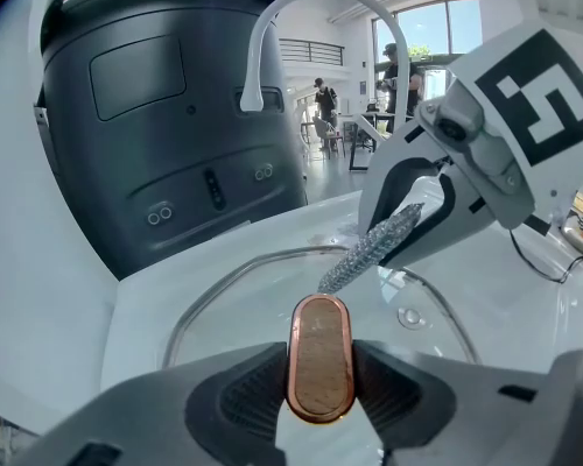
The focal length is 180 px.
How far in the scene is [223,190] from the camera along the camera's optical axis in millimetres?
370

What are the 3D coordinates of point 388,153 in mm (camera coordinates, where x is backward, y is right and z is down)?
(-120, 74, -65)

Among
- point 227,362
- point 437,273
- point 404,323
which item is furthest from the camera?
point 437,273

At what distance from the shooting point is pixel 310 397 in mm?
69

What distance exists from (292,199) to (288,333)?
0.386 m

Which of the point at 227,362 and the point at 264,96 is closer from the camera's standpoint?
the point at 227,362

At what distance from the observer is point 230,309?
7.60 inches

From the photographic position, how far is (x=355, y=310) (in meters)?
0.170

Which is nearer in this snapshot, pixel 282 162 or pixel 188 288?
pixel 188 288

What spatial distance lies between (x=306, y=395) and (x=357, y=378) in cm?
3.0

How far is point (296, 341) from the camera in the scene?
9.3 cm

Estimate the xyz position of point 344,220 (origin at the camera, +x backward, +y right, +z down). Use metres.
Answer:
(-0.304, 0.094, -0.023)

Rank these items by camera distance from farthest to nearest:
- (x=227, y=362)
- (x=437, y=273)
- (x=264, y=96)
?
(x=264, y=96)
(x=437, y=273)
(x=227, y=362)

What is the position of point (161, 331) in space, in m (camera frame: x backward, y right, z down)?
(-0.166, -0.156, 0.109)

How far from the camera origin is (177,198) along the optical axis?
0.320 meters

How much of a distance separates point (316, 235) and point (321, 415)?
0.238 meters

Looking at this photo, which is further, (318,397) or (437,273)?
(437,273)

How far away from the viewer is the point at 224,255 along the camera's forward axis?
0.254 m

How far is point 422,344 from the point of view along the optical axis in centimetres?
12.2

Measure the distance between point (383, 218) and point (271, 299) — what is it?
15.2 centimetres

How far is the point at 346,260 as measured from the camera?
123 millimetres

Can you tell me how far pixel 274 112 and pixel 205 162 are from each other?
0.644 ft

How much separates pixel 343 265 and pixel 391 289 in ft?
0.350
